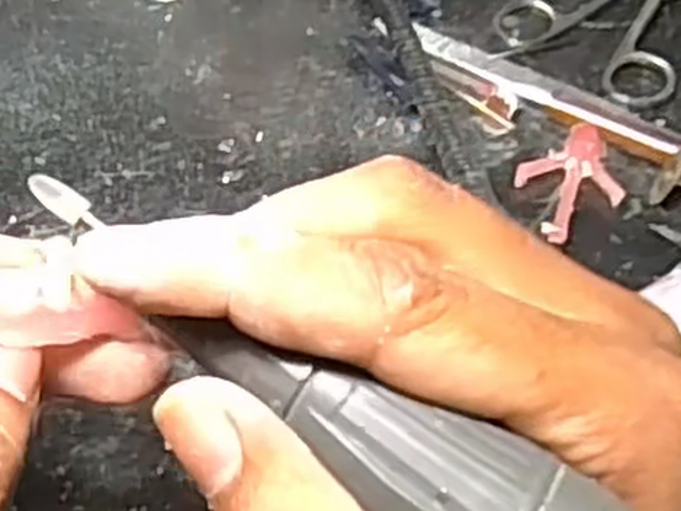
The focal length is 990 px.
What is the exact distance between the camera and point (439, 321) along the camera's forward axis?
0.155 meters

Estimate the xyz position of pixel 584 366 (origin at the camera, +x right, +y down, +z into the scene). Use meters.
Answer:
(0.036, 0.016, 0.161)

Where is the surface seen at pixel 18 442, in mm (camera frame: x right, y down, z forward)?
(-58, 33, 173)

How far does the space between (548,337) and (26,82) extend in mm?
290

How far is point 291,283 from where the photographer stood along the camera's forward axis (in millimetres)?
153

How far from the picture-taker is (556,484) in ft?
0.508

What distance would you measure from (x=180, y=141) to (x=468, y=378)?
240mm

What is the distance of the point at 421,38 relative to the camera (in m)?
0.410

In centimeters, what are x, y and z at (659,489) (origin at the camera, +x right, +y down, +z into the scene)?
(4.7, 3.5, 16.6)

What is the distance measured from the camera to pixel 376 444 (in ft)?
0.511

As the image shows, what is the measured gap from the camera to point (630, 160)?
15.02 inches

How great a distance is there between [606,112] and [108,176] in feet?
0.609

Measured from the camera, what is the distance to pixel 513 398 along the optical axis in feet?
0.519

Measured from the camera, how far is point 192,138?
0.375m

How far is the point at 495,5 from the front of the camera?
0.429 meters
